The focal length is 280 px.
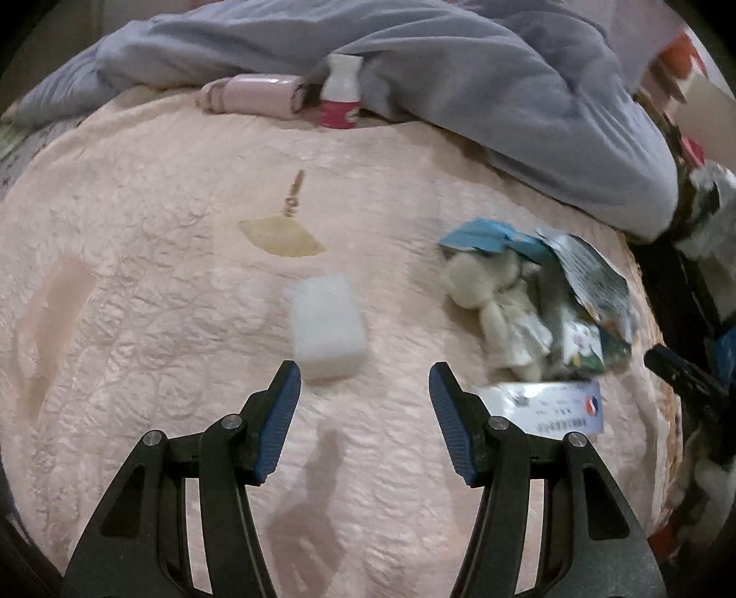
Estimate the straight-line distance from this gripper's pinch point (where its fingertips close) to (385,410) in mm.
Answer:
45

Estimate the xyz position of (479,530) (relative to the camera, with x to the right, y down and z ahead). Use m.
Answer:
(0.025, 0.049, 0.042)

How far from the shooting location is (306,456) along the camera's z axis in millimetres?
134

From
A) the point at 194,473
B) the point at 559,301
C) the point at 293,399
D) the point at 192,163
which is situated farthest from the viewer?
the point at 192,163

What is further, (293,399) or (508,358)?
(508,358)

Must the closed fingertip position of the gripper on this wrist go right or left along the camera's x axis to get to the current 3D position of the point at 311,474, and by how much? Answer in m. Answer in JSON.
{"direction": "left", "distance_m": 0.028}

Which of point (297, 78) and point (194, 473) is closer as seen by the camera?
point (194, 473)

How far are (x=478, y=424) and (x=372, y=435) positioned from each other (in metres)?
0.089

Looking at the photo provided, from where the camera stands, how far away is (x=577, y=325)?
17.9 centimetres

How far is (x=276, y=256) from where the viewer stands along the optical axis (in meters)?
0.206

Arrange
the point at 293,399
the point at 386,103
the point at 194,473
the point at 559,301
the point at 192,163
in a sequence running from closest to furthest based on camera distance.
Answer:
the point at 194,473 < the point at 293,399 < the point at 559,301 < the point at 192,163 < the point at 386,103

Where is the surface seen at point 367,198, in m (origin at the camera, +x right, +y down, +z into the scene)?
(0.003, -0.095, 0.255)

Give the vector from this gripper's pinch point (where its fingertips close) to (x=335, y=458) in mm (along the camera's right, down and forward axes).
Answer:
(-16, 51, 6)

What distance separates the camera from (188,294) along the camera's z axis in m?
0.171

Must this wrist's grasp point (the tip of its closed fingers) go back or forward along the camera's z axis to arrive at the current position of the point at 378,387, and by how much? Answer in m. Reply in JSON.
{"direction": "forward", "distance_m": 0.037}

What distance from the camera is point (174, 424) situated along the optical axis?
124mm

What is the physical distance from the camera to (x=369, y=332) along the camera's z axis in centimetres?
18.7

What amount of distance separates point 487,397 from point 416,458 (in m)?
0.059

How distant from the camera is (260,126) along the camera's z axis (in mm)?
280

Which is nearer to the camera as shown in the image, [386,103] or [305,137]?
[305,137]

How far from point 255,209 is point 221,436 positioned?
20.3 cm

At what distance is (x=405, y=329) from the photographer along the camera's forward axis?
0.194m

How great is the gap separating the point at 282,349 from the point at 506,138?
1.052ft

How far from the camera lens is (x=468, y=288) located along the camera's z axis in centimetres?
18.7

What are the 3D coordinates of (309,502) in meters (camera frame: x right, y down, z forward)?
(-0.029, 0.106, 0.119)

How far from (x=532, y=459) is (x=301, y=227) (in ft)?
0.723

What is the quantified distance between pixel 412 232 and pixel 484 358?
0.124 meters
